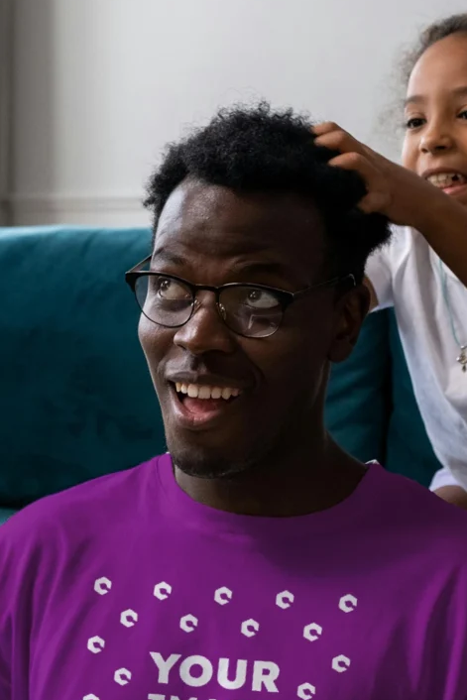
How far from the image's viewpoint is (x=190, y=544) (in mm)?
936

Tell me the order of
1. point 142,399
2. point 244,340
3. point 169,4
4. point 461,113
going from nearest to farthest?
point 244,340
point 461,113
point 142,399
point 169,4

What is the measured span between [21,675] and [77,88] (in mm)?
2662

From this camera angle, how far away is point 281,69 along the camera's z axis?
3.02 metres

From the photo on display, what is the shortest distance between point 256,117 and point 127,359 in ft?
3.14

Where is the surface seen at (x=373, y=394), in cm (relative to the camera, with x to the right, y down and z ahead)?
(22, 7, 183)

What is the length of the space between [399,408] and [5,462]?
660 millimetres

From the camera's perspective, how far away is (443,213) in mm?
1127

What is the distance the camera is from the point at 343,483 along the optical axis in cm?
97

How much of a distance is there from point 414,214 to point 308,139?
159 millimetres

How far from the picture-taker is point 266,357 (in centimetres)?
90

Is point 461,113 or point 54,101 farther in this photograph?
point 54,101

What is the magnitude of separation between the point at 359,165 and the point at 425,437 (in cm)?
88

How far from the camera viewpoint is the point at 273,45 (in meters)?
3.03

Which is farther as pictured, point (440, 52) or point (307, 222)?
point (440, 52)

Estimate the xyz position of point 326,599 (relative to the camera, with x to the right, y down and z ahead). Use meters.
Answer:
(0.07, 0.19, 0.89)

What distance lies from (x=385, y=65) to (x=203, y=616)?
2.18 m

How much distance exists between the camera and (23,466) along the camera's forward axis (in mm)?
1972

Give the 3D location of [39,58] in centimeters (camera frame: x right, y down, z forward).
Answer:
(-56, -84, 345)

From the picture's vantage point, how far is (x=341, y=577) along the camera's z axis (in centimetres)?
90

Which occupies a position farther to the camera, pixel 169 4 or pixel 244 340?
pixel 169 4

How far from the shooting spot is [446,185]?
157 cm

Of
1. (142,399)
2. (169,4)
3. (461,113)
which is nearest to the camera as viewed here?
(461,113)
